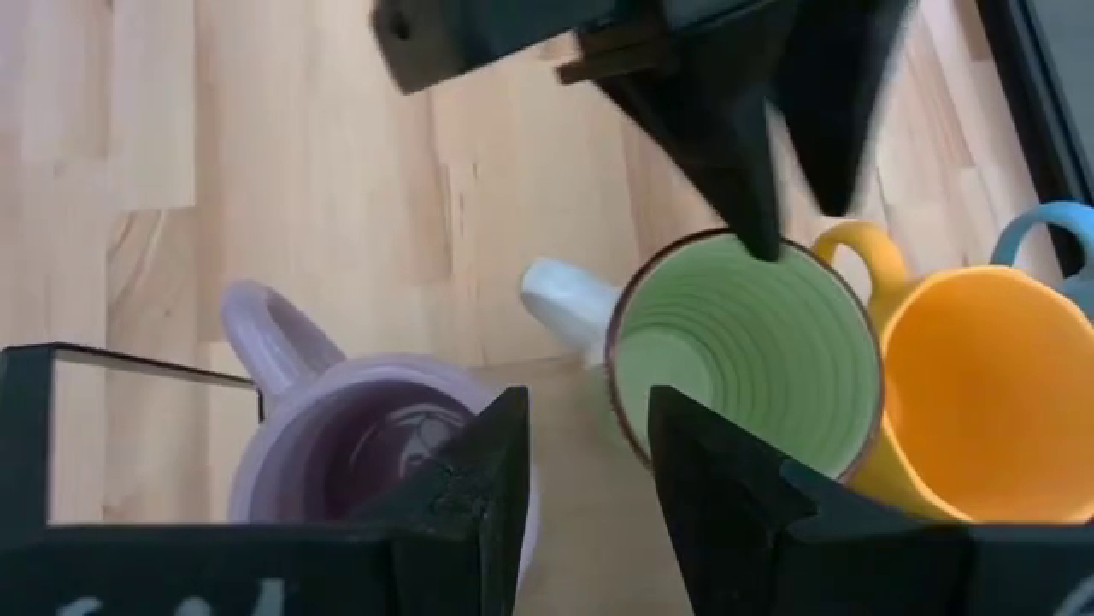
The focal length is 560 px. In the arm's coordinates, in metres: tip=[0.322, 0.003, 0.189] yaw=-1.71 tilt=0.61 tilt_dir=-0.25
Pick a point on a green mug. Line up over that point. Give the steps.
Green mug: pixel (744, 370)
Where the gripper would land: (532, 435)
Offset right in the image ≈ 0.078 m
Offset up in the image ≈ 0.023 m
Image right, in the arm's axes = (cos(yaw), sin(yaw)) = (cos(-1.71), sin(-1.71)) = (-0.139, -0.990)
Image up, in the arm's axes = (-sin(yaw), cos(yaw)) = (0.990, -0.139)
Move = offset right × image right + offset up × image up = 0.078 × (-0.139, -0.990) + 0.023 × (0.990, -0.139) = (0.012, -0.080) m
New position = tip + move = (0.322, 0.003) + (0.012, -0.080) = (0.334, -0.077) m
Distance to move = √(0.012² + (-0.080)²) = 0.081 m
Lined up to begin with (within 0.02 m)? 0.081 ≥ 0.02, so no
